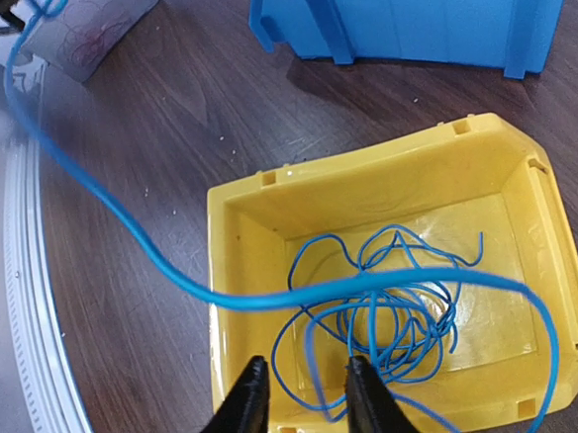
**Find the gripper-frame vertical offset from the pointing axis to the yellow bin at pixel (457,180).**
Up: 0.029 m.

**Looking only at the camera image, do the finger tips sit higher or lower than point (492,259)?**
Lower.

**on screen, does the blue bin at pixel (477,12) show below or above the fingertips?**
Above.

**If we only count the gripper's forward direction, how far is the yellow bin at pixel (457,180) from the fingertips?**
0.088 m.

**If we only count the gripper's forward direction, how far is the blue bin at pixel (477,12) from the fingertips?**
0.141 m.

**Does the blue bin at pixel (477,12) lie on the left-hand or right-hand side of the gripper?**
Right.

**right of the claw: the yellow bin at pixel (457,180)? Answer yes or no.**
Yes.

